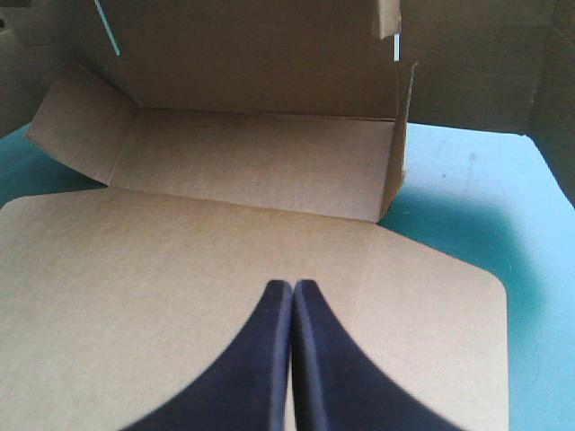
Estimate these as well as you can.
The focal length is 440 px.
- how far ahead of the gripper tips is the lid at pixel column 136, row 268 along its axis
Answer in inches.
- 8.4 inches
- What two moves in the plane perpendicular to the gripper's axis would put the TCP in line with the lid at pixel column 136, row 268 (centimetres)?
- 12.4 centimetres left, then 11.1 centimetres down
